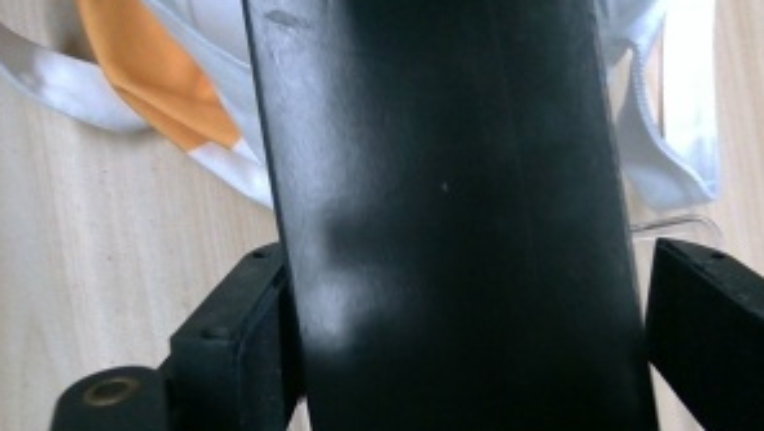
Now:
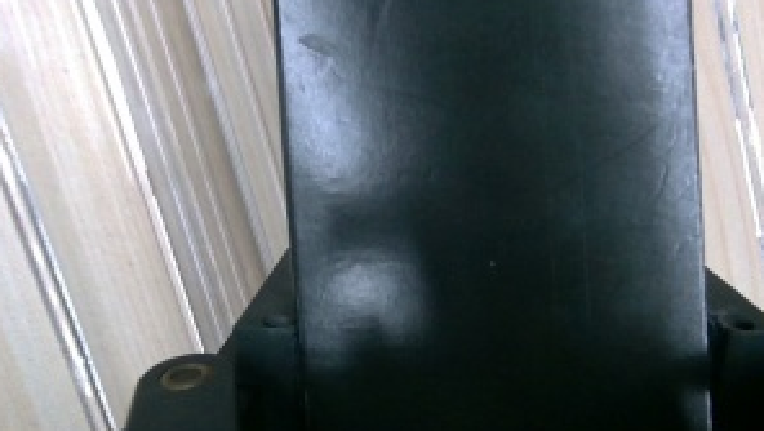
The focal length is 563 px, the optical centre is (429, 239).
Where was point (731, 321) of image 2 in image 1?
on the gripper
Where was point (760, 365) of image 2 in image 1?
on the gripper
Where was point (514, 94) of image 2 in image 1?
moved
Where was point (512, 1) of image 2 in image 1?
moved
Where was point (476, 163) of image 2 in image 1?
moved
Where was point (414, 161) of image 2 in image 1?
moved
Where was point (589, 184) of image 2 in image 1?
moved
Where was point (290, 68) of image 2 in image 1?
moved
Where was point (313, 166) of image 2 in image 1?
moved
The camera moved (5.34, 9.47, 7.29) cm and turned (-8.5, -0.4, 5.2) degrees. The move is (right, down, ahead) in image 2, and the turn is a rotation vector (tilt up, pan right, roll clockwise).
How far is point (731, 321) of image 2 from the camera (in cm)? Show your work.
In image 1: it moves with the camera, so can't triangulate
Depth by eye ~ 7.6 cm
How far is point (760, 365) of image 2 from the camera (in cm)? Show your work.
In image 1: it moves with the camera, so can't triangulate
Depth by eye ~ 7.3 cm
